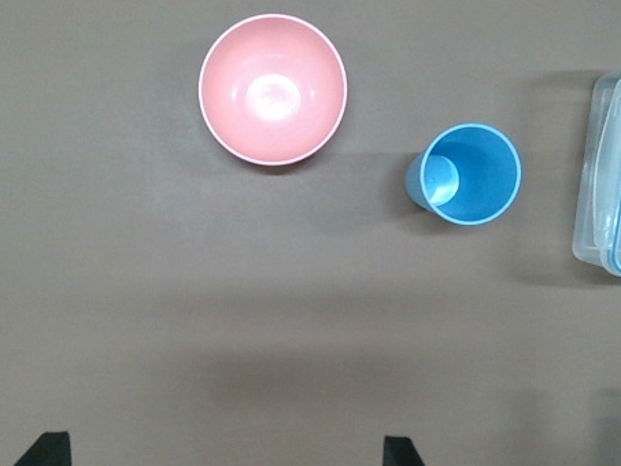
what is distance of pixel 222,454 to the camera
55.5 cm
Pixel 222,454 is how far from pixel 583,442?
38.9 cm
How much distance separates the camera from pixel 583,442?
58.5 cm
